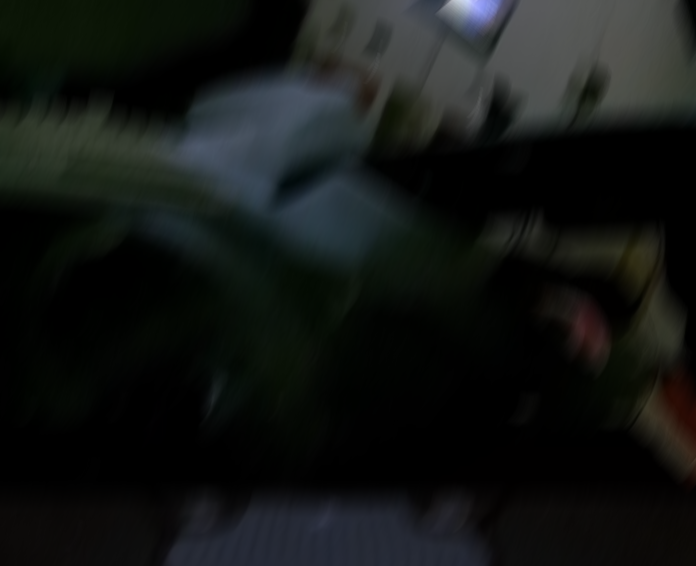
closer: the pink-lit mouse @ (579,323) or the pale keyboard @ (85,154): The pale keyboard.
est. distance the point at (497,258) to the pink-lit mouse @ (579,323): 248mm.
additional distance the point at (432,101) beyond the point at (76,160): 495mm.
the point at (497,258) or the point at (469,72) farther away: The point at (469,72).
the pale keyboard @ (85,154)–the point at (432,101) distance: 646mm.
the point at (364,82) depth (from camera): 570mm.
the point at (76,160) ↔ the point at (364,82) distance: 440mm.
